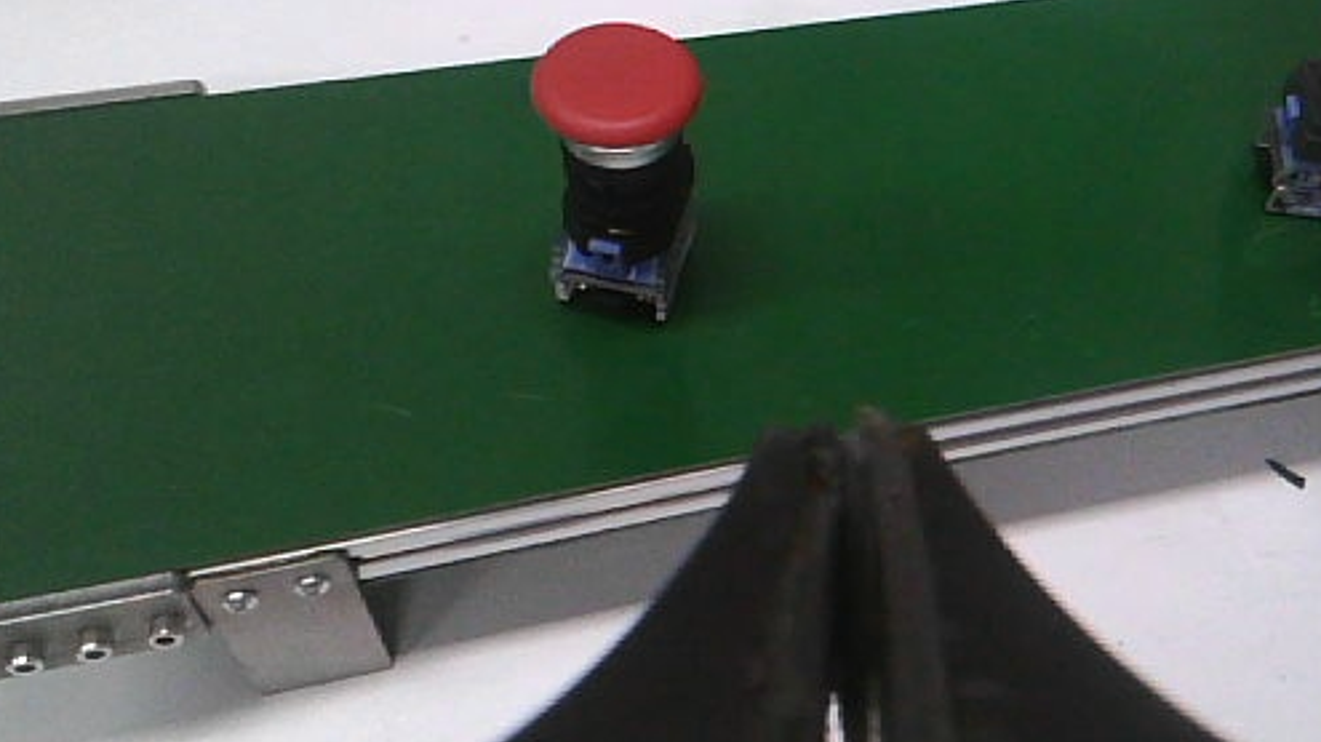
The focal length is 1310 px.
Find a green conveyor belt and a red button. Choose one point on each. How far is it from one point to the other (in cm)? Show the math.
Green conveyor belt: pixel (278, 326), depth ≈ 33.2 cm
Red button: pixel (615, 84), depth ≈ 29.3 cm
Difference across the image ≈ 10.8 cm
Depth difference = 33.2 - 29.3 = 3.9 cm
Total distance = √(difference across the image² + depth difference²) = √(10.8² + 3.9²) = 11.5 cm
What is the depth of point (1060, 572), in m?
0.39
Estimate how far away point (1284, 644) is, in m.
0.38
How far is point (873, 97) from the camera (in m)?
0.40
